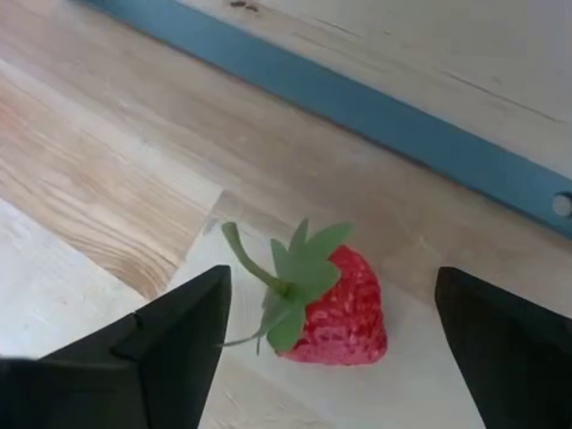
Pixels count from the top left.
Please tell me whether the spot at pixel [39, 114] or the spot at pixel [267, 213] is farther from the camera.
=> The spot at pixel [39, 114] is deeper.
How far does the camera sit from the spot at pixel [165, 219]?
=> 13.0 cm, roughly.
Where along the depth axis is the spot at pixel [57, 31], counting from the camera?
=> Estimated at 14.8 cm.
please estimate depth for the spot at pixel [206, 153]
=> Approximately 13.0 cm.
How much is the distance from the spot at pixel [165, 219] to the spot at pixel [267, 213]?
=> Around 3.5 cm, point to point.
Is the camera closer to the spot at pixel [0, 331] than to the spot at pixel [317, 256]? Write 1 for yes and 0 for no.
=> 0
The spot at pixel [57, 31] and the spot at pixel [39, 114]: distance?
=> ~3.3 cm
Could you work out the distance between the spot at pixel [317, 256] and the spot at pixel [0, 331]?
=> Roughly 11.4 cm in a straight line.
